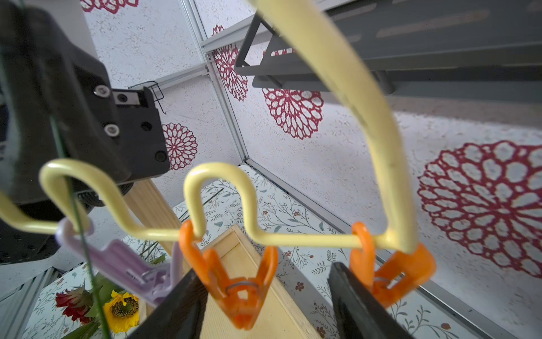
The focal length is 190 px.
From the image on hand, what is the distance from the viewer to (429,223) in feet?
1.00

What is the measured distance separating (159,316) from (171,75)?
0.71 m

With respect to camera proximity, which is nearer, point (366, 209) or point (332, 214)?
point (366, 209)

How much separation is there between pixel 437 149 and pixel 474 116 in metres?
0.05

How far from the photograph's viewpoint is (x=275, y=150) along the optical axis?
61.8cm

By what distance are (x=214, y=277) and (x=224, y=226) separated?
1.655 ft

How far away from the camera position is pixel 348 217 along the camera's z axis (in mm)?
466

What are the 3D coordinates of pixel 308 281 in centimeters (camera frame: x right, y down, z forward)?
(7.9, 21.3, 37.5)

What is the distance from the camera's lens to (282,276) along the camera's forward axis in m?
0.40

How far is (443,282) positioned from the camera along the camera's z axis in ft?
1.08

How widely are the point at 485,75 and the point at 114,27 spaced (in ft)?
2.52

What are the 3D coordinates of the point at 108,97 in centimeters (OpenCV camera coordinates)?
(-8.9, -3.6, 10.6)

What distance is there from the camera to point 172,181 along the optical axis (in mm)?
749

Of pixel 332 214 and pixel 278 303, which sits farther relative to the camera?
pixel 332 214

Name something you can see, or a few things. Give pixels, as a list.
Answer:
- orange clothespin (240, 291)
- clothes hanger (377, 126)
- lilac clothespin (123, 264)

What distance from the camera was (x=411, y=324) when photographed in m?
0.29

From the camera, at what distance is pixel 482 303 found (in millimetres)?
291

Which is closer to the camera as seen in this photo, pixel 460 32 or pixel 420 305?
pixel 460 32
